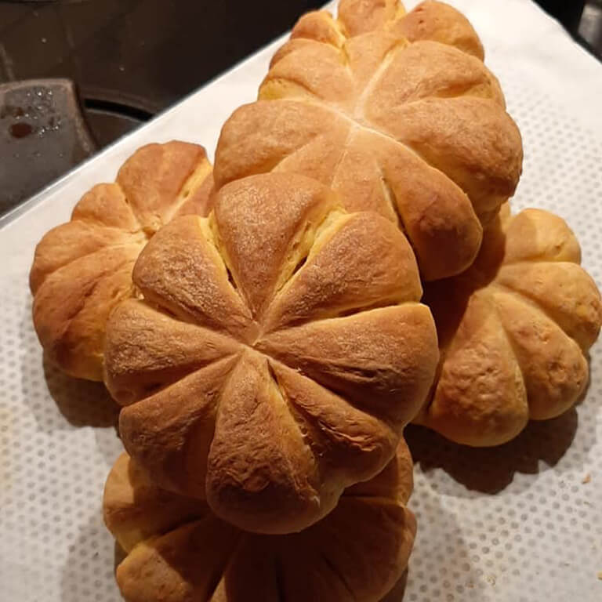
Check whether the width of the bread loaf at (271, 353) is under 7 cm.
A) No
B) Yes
A) No
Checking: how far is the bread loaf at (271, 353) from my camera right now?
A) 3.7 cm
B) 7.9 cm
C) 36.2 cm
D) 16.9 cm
C) 36.2 cm
